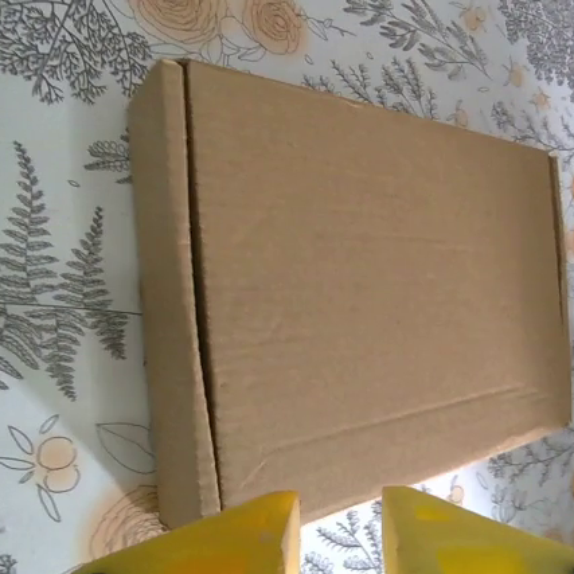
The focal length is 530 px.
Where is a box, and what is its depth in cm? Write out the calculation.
Position in the image: (352, 282)
Opposite edges: (339, 98), (368, 498)
Apparent span = √((368 − 339)² + (498 − 98)²) = 401 px
True span ≈ 13.6 cm
Distance from the camera = focal length × true span ÷ apparent span = 530 × 13.6 ÷ 401 = 18.0 cm
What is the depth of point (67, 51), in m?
0.164
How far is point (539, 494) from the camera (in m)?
0.320
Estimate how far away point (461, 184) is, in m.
0.216
